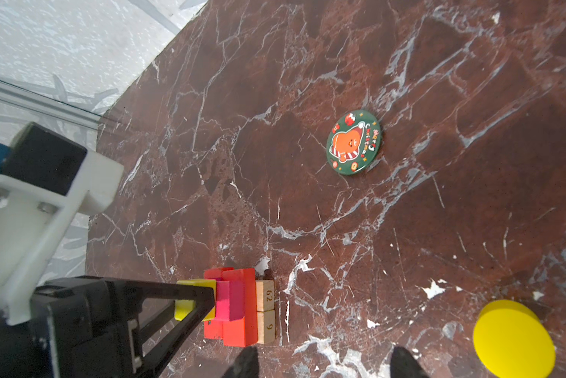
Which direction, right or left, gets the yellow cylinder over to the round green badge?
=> Left
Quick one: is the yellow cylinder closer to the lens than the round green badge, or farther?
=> Closer
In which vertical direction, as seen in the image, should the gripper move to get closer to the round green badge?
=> Up
